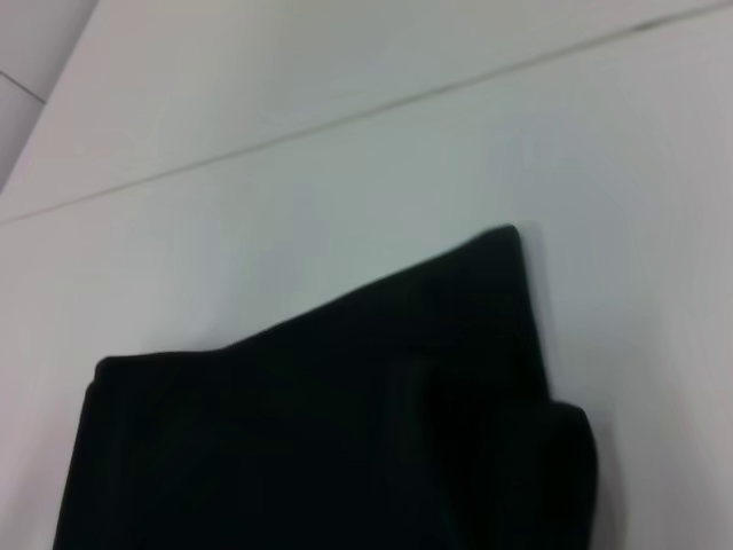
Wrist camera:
1. Which is closer to where the photo was taken from, the spot at x=608, y=178 or the spot at x=433, y=140?
spot at x=608, y=178
2. depth of the shirt at pixel x=343, y=435
(Unit: millimetres) A rough figure will do. Digits only.
300
3. From where this photo was taken, how far away is the spot at x=29, y=87 (millimetres)? A rough figure will do. Digits only.
815
4. camera-to-spot at x=211, y=528 minus camera-to-spot at x=621, y=343 (millimetres)? A rough figure will do. Digits only.
64
5. What's the depth of the spot at x=388, y=256 in this frame (millimetres)? A rough figure will do. Digits only.
351
6. Estimate how far from the lens the spot at x=73, y=20 is. (Unit: millimetres) A rough figure will do. Digits only.
855
7. Distance between the shirt at pixel x=343, y=435 and the spot at x=211, y=528 please
(Unit: millimetres) A rough figure will do. Digits only.
80
